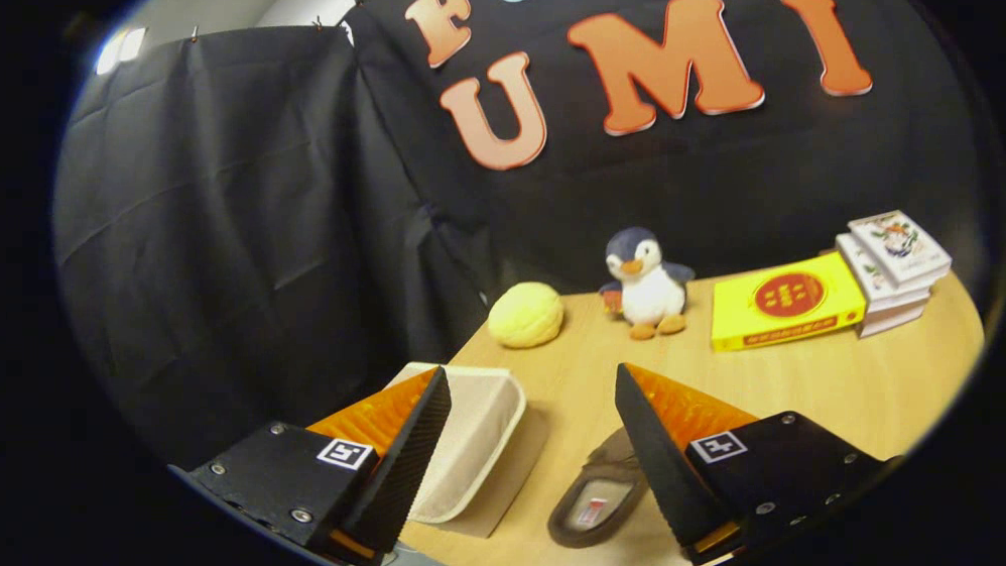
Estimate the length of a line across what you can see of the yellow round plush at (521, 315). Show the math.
True size: about 15.0 cm
Opposite edges: (489, 315), (562, 315)
Size in pixels = 562 - 489 = 73 px
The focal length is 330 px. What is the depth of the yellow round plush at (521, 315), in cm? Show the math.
Depth = focal length * true size / size in pixels = 330 * 15.0 / 73 = 67.8 cm
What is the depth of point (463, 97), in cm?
86.1
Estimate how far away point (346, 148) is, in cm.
94.4
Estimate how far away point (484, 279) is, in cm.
114.0
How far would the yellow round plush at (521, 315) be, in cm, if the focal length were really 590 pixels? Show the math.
Depth = focal length * true size / size in pixels = 590 * 15.0 / 73 = 121.2 cm
